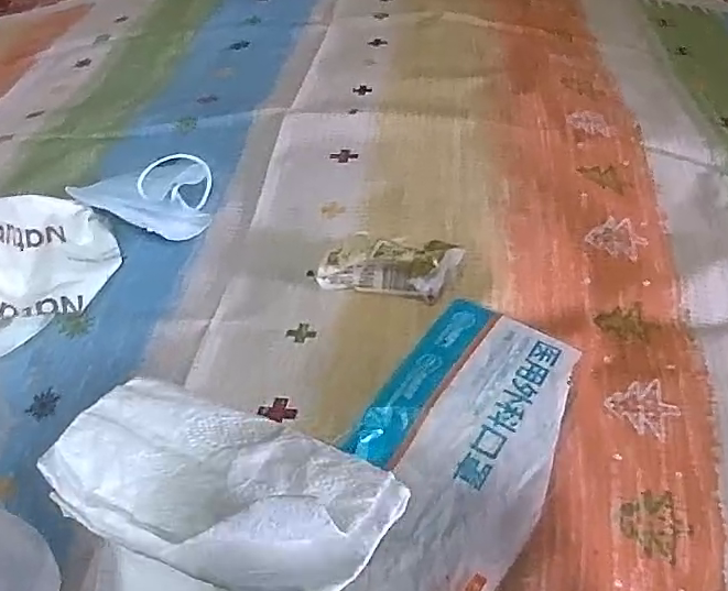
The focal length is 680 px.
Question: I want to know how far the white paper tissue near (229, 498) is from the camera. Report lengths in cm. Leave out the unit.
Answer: 11.3

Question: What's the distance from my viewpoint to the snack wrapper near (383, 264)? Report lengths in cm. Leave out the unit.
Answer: 41.9

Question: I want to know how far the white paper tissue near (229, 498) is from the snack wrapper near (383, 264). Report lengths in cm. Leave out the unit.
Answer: 31.3

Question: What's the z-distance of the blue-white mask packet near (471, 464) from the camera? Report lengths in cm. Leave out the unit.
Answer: 30.4

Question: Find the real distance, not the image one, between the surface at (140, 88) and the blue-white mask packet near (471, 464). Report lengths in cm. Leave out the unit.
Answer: 51.7

